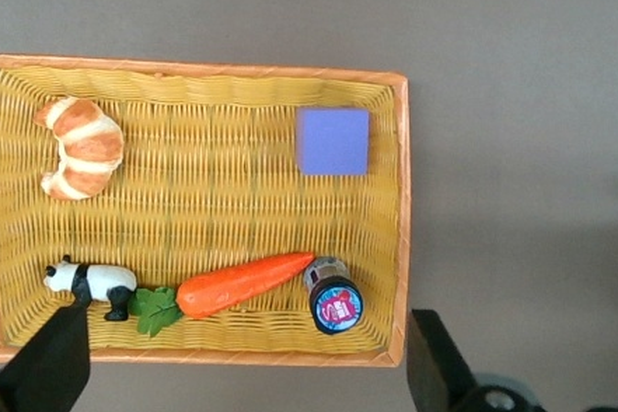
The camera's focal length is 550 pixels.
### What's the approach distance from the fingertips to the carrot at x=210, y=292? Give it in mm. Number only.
361

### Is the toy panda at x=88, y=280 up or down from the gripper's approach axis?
down

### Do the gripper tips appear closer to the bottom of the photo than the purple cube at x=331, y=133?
yes

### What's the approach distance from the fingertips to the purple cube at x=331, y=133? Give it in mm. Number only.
343

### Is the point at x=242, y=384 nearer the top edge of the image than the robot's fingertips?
no

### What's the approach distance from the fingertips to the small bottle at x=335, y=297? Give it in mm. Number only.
317

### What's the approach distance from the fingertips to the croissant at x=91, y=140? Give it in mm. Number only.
342

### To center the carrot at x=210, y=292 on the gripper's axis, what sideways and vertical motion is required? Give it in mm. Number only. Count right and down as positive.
[-60, 123]

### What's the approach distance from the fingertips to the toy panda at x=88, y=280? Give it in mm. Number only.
357

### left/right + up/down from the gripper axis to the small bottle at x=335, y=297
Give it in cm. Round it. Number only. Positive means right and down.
[6, 11]

